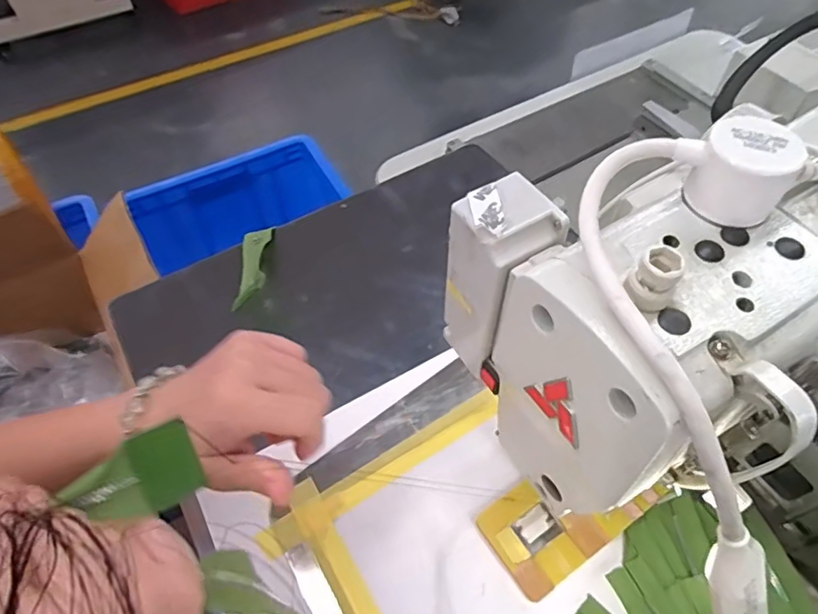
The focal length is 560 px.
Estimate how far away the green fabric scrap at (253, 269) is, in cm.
57.9
